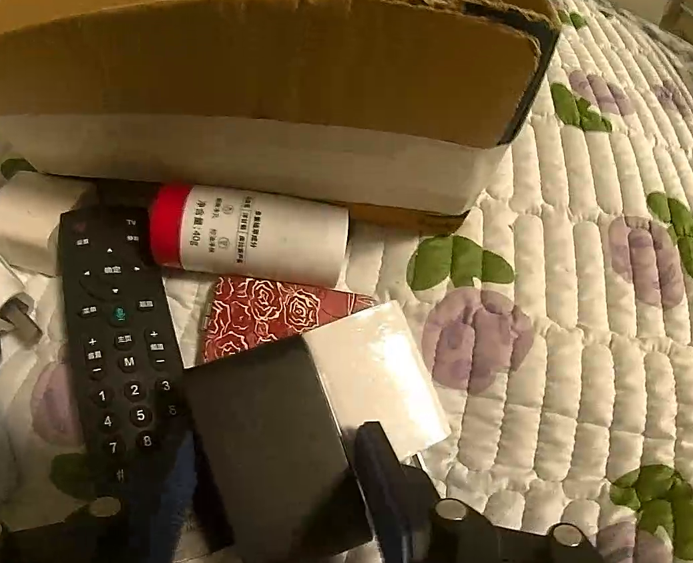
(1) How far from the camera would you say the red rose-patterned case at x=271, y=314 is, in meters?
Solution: ~0.156 meters.
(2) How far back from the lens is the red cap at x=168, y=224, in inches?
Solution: ~5.7 inches.
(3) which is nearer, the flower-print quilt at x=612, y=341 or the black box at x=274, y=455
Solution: The black box.
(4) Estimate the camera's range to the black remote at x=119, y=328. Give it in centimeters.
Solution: ~13.2 centimeters.
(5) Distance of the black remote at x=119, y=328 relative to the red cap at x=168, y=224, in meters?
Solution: ~0.044 meters.
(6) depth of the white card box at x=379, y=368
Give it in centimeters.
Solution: ~13.3 centimeters.
